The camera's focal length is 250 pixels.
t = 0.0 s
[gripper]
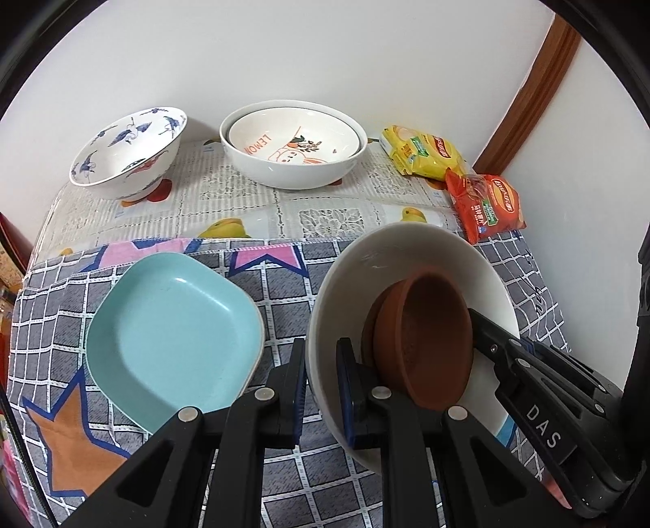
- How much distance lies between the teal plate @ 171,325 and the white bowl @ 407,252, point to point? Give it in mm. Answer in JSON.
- {"result_mm": 195}
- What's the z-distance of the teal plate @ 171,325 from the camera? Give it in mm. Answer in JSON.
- {"result_mm": 189}
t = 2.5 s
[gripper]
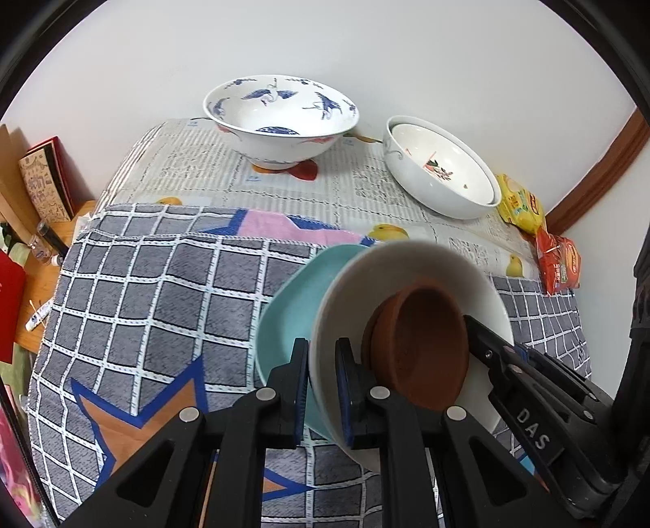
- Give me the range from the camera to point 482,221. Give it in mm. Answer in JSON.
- {"result_mm": 349}
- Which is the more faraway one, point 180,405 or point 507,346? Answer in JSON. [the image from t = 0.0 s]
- {"result": "point 180,405"}
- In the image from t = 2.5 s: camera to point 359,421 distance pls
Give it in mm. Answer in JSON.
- {"result_mm": 69}
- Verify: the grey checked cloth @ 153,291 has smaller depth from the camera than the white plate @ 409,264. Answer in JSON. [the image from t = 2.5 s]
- {"result": false}
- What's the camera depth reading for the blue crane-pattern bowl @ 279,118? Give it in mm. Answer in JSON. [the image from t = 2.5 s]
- {"result_mm": 299}
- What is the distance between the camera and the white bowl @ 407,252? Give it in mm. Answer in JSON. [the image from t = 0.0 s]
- {"result_mm": 131}
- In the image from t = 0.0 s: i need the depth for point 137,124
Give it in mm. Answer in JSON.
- {"result_mm": 251}
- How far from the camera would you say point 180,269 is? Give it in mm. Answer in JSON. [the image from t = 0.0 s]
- {"result_mm": 201}
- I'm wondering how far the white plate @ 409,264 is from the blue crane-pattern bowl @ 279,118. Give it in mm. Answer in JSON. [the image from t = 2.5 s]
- {"result_mm": 300}
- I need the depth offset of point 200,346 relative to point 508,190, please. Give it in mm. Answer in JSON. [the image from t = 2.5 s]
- {"result_mm": -184}
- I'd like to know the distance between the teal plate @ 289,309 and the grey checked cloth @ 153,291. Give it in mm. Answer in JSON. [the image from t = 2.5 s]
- {"result_mm": 114}
